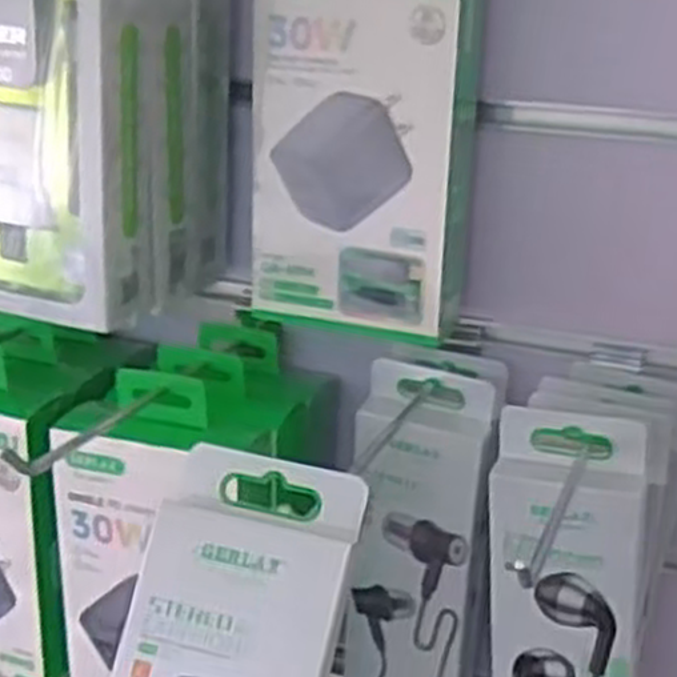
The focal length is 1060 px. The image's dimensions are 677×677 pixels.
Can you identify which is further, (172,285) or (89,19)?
(172,285)

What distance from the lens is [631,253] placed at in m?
0.531

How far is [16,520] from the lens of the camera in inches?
19.80

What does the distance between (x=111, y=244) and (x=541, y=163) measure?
217mm

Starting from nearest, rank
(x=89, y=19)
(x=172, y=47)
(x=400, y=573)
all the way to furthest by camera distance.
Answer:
(x=89, y=19) < (x=172, y=47) < (x=400, y=573)

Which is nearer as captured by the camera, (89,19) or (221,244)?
(89,19)

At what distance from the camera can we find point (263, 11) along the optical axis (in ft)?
1.459

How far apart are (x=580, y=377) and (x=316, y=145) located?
15.7cm

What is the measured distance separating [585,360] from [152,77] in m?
0.230

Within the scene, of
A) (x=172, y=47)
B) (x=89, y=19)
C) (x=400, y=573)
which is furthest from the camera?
(x=400, y=573)

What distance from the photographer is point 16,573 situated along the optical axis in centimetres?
50.8

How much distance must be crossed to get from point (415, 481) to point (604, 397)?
0.094 meters

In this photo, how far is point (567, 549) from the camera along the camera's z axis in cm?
42.9

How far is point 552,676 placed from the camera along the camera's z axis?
0.454 m

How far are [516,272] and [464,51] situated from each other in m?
0.154

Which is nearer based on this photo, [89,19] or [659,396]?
[89,19]

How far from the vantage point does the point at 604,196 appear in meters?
0.523

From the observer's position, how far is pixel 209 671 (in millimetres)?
305

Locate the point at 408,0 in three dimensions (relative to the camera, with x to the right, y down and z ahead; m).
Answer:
(0.028, -0.133, 0.417)

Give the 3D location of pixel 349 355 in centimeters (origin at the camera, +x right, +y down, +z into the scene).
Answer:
(0.6, 0.8, 53.4)

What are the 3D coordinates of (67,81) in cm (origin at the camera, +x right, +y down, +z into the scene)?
(-10.7, -10.1, 42.2)

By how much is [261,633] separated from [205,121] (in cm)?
26.4

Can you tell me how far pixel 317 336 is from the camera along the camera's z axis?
53.8cm
